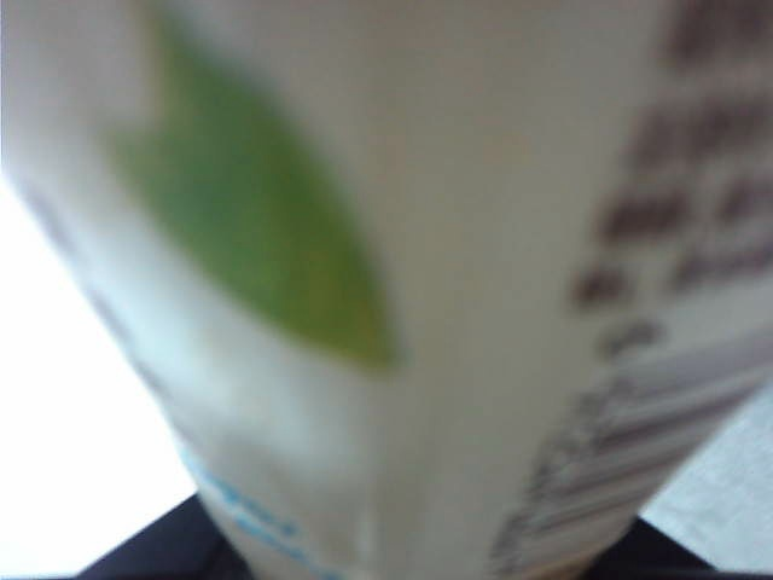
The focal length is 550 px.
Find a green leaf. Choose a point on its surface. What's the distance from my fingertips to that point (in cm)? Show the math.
Where the fingertips would meet: at (400, 422), depth ≈ 12.3 cm
Green leaf: at (224, 172), depth ≈ 3.9 cm
Ahead = object depth - fingertip depth = 3.9 - 12.3 = -8.4 cm
Right of the fingertips ≈ -1.3 cm
Down from the fingertips ≈ -3.8 cm
Straight-line distance = sqrt(ahead^2 + right^2 + down^2) = sqrt((-8.4)^2 + (-1.3)^2 + (-3.8)^2) = 9.3 cm
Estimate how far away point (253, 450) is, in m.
0.052
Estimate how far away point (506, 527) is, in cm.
6.9
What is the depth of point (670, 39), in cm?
3.5
